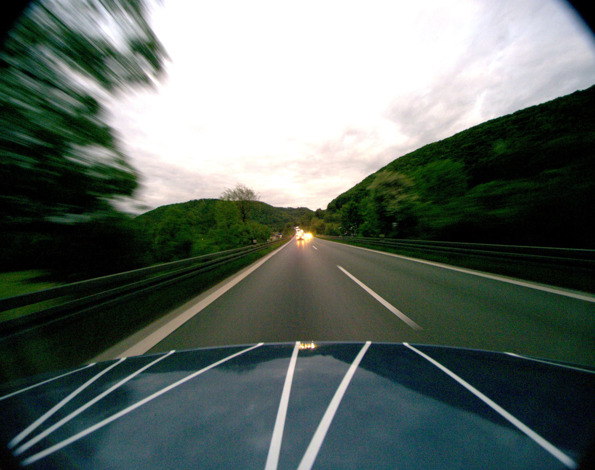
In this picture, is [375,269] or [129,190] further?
[129,190]

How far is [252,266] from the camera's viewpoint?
11663mm

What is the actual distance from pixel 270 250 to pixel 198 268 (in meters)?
12.8

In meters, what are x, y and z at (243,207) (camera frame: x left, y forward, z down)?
(11.95, 45.53, -6.56)

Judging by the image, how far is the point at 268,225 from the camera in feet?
220

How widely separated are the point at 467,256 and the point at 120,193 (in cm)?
1676

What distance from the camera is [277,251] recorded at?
873 inches

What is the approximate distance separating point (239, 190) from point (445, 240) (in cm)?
3834

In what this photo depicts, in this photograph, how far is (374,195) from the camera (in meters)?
23.3

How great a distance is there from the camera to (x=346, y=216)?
51781 mm

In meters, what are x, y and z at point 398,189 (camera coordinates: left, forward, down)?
(-11.32, 23.78, -5.44)

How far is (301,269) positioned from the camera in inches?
398

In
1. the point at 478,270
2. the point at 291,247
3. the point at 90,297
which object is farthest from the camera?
the point at 291,247

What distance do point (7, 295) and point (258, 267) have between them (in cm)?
5034

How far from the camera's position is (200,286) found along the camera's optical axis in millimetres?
6178

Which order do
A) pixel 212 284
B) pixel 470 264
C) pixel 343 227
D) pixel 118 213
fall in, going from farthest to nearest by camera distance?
pixel 343 227, pixel 118 213, pixel 470 264, pixel 212 284

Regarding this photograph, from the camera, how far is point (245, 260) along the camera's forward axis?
38.6ft

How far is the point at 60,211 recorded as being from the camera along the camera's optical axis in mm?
7893

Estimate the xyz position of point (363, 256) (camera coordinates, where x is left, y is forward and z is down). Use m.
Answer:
(-4.36, 14.01, 1.26)

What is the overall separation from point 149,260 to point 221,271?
6197mm

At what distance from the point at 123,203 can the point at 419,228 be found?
62.1 feet

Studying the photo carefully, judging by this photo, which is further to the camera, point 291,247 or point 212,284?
point 291,247

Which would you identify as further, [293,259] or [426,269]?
[293,259]
